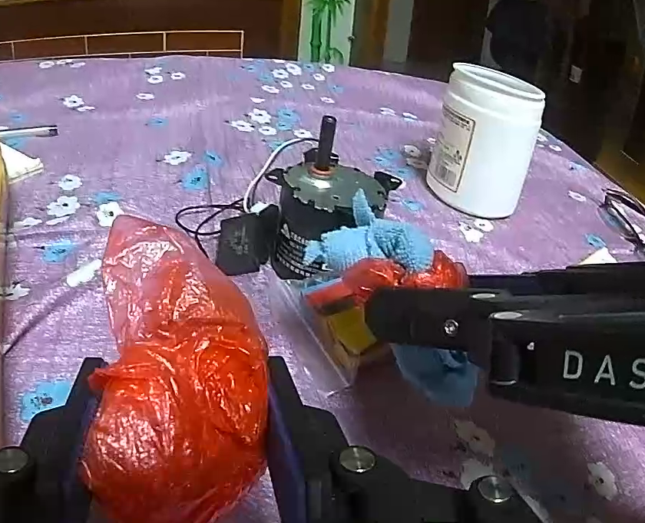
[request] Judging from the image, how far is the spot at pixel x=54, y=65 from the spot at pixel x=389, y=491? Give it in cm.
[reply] 69.3 cm
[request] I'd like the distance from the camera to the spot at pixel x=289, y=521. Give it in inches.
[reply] 3.1 in
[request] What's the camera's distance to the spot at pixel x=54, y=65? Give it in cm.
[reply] 55.4 cm
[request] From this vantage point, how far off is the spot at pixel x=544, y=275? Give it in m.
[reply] 0.164 m
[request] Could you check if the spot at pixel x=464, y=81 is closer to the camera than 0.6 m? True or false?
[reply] True
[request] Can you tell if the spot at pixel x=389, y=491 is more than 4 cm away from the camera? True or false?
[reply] True
